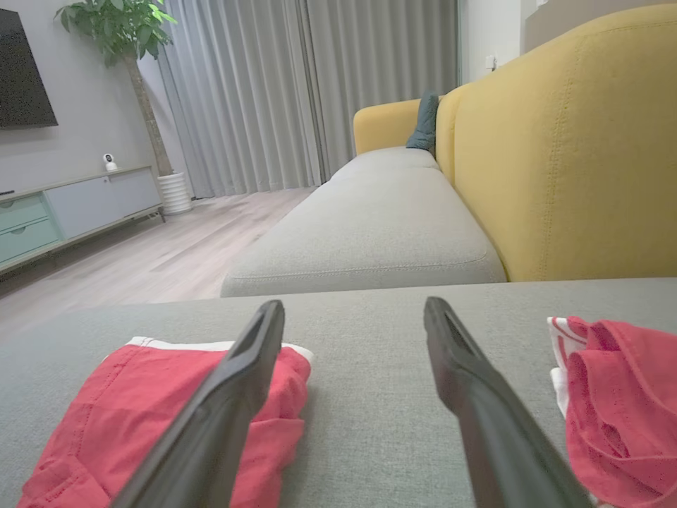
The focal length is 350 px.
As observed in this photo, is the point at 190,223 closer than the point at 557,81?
No

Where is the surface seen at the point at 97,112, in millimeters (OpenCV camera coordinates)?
(-1970, -1156, 2947)

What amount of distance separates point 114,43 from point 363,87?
216.2cm

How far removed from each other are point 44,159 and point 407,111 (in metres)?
2.596

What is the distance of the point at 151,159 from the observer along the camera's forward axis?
137.08 inches

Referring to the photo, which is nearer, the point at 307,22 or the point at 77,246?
the point at 77,246

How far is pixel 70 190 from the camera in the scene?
7.590ft

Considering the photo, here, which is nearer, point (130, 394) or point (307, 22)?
point (130, 394)

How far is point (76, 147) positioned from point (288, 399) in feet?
10.871

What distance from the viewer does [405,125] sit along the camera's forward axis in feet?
8.837

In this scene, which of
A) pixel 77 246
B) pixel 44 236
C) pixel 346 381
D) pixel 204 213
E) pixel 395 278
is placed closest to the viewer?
pixel 346 381

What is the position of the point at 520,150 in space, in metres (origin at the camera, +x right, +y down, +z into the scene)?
(0.292, -0.165, 0.558)

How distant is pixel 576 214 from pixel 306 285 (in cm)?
44.6

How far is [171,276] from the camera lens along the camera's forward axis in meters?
1.783

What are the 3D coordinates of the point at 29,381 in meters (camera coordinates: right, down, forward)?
(-0.333, 0.137, 0.363)

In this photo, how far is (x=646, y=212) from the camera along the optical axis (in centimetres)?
45.9

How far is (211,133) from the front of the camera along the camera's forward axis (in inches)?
155.90

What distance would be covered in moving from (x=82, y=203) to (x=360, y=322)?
2.718 m

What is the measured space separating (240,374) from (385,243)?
614 mm

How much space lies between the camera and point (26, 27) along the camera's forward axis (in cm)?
243.2

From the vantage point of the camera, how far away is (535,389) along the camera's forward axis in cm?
23.7

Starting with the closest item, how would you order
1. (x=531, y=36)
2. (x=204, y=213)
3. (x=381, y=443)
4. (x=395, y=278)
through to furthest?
(x=381, y=443), (x=395, y=278), (x=531, y=36), (x=204, y=213)

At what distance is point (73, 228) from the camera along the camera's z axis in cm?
231.1
